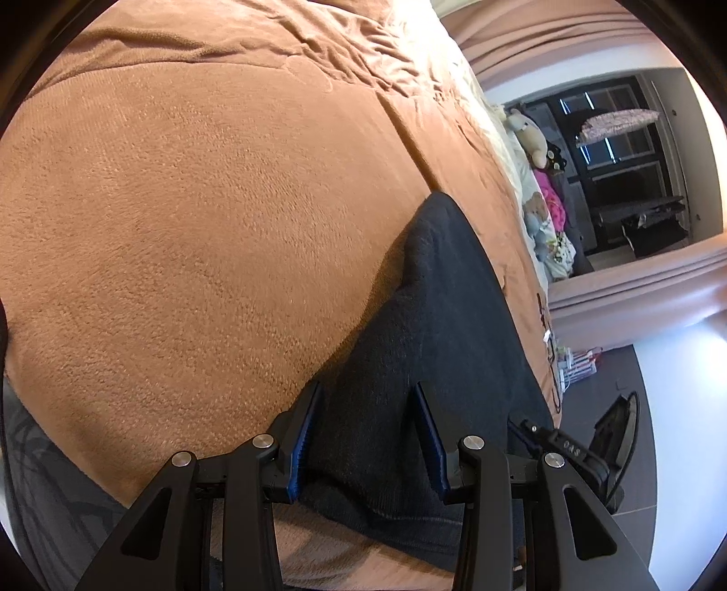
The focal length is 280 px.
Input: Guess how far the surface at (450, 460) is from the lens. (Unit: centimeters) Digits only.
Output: 6.9
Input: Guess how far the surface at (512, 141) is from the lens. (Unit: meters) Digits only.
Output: 1.180
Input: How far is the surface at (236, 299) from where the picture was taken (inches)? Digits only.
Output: 4.1
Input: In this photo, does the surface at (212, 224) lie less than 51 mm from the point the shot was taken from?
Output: Nope.
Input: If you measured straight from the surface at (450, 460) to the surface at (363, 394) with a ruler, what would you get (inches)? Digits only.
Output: 1.8
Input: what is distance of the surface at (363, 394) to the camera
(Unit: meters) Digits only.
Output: 0.105
